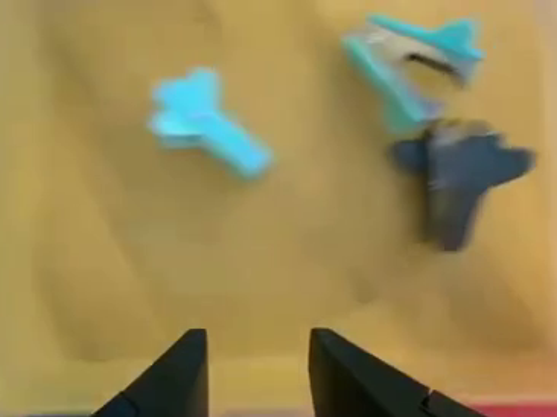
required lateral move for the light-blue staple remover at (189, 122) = Left
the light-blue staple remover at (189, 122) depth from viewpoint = 20.1 cm
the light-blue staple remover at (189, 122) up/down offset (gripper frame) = Up by 4.1 cm
